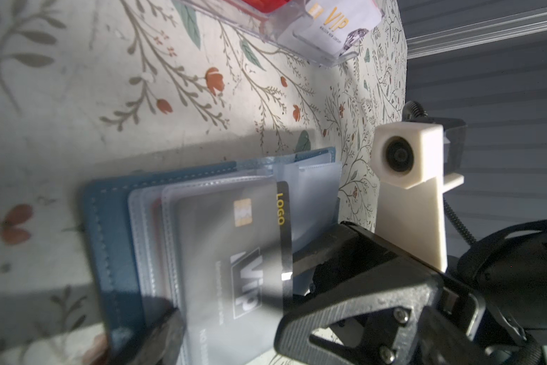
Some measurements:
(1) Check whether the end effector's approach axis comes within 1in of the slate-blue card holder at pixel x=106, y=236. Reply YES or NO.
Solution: NO.
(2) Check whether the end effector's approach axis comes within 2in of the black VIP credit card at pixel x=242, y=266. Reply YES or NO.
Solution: YES.
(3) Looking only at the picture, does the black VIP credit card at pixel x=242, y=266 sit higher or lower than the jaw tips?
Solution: In the picture, the black VIP credit card at pixel x=242, y=266 appears higher than the jaw tips.
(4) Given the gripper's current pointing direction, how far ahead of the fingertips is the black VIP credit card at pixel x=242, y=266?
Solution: Moving straight along its axis, the tool tip reaches the level of the black VIP credit card at pixel x=242, y=266 after 2.5cm.
